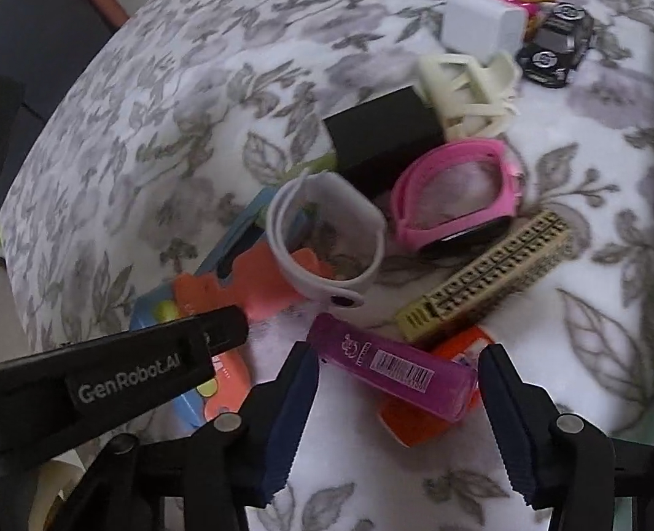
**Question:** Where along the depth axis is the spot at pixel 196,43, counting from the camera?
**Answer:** 34.9 cm

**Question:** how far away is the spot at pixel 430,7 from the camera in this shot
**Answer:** 22.8 cm

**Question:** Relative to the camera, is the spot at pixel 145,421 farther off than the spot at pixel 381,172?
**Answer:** yes

